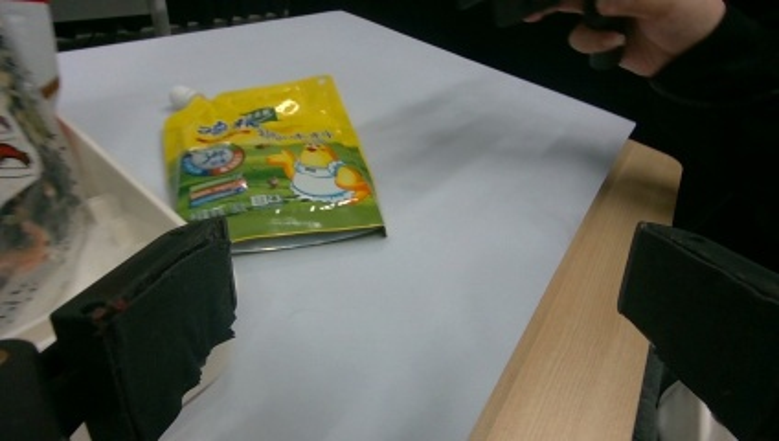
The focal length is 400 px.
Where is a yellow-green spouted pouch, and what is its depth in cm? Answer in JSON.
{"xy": [267, 169], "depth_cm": 26.9}
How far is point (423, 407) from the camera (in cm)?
19.1
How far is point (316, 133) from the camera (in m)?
0.331
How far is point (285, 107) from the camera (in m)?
0.360
